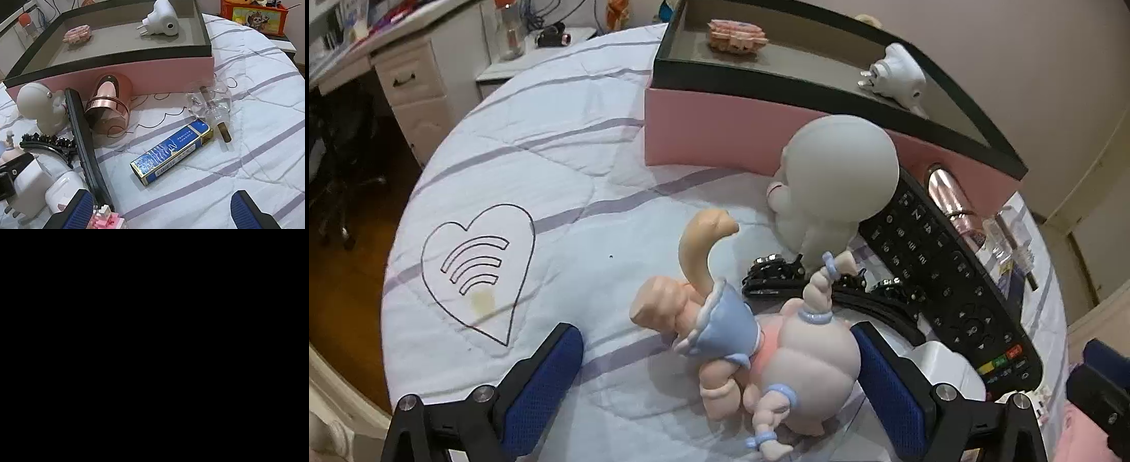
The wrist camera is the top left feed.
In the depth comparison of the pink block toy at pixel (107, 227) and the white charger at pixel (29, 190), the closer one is the pink block toy.
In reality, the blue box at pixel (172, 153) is 24 mm wide.
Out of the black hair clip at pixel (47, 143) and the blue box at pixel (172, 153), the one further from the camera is the black hair clip.
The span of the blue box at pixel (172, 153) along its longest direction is 81 mm.
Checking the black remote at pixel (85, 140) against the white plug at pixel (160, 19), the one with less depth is the black remote.
